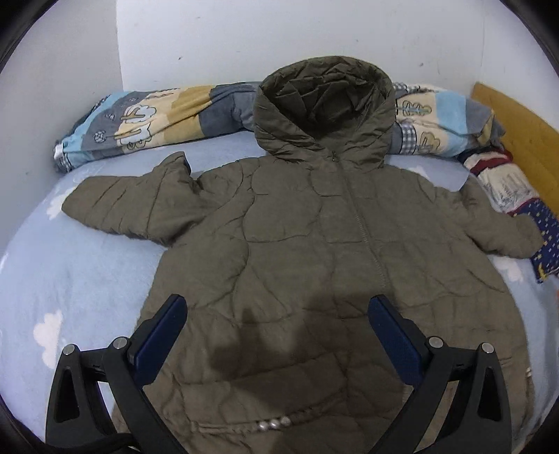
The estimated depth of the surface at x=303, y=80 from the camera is 31.2 cm.
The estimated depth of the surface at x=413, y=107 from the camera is 50.4 cm.
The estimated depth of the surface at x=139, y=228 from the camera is 23.5 cm.
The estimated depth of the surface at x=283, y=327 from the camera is 17.9 cm.
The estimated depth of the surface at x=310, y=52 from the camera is 67.5 cm.
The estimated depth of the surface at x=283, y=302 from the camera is 19.3 cm.
